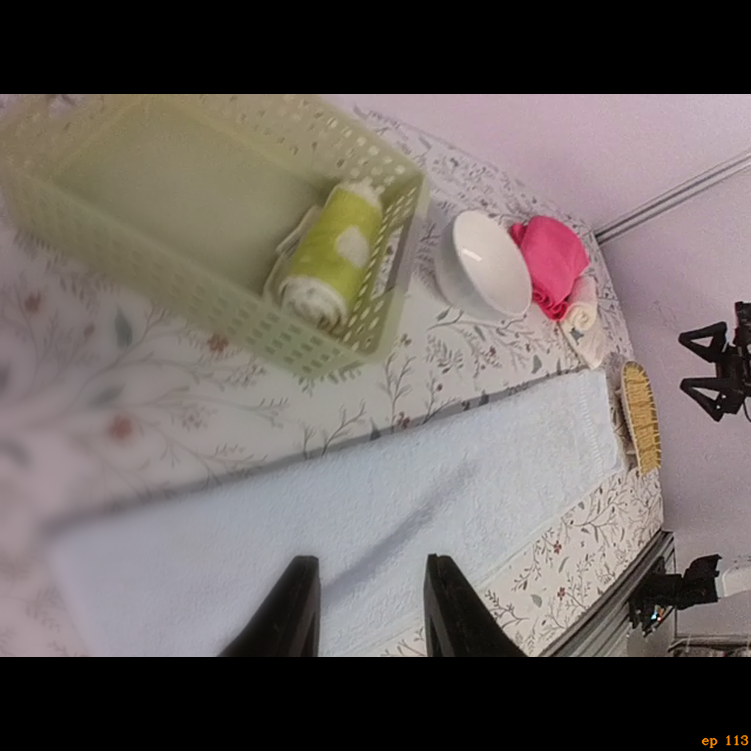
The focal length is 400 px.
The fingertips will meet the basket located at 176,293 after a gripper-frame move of 121 mm to the left, 33 mm up and 160 mm forward.
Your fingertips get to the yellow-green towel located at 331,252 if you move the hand 31 mm to the left, 43 mm up and 230 mm forward.
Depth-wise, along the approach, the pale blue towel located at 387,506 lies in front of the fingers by 170 mm.
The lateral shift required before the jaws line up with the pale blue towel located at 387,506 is 12 mm to the right.
